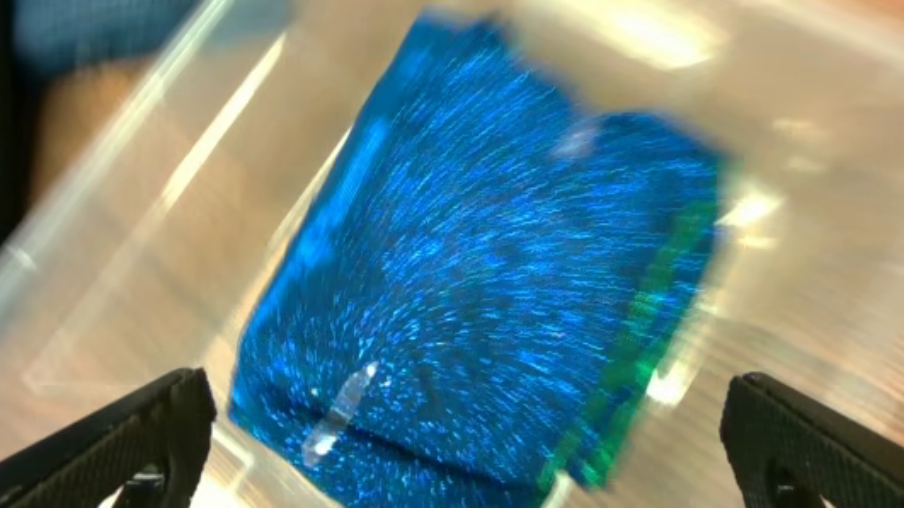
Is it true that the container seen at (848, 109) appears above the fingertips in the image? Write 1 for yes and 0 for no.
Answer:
1.
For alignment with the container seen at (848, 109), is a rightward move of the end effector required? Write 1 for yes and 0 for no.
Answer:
1
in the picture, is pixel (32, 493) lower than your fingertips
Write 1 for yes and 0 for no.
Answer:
1.
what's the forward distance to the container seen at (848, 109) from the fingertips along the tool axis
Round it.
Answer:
I'd say 24 cm.
